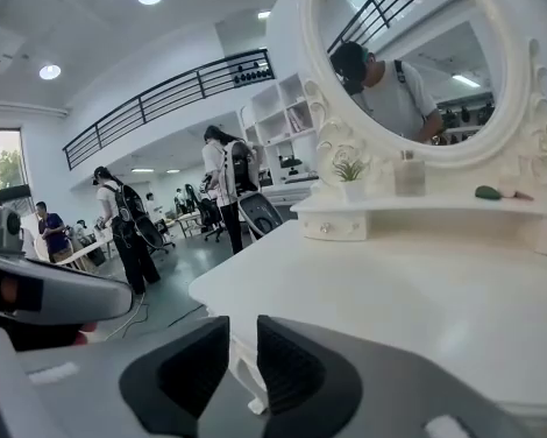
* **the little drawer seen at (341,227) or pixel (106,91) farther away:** pixel (106,91)
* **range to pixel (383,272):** 0.29 m
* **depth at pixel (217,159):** 1.40 m
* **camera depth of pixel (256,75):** 3.12 m
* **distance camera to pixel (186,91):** 3.04 m
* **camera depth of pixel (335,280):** 0.30 m
